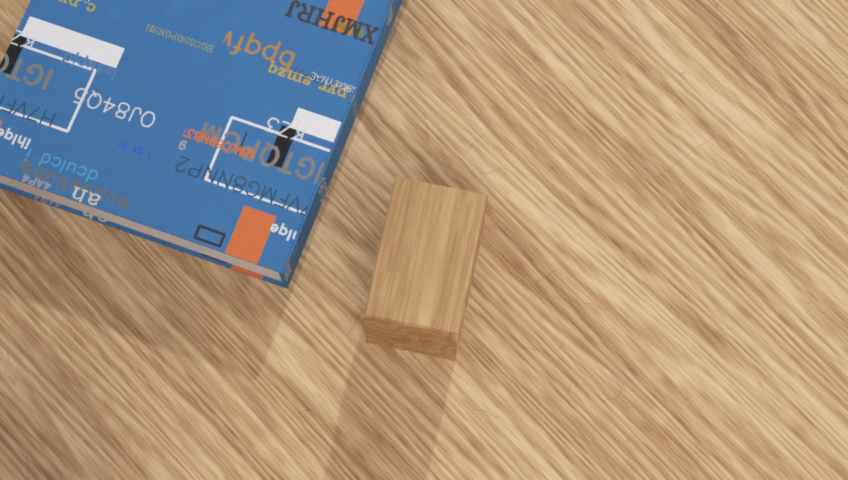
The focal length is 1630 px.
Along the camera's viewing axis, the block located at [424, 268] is 0.655 m out.
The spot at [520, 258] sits 0.705 m from the camera.
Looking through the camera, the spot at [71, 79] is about 0.702 m away.
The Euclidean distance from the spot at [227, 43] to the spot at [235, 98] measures 0.026 m.
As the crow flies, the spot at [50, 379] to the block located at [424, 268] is 0.168 m.
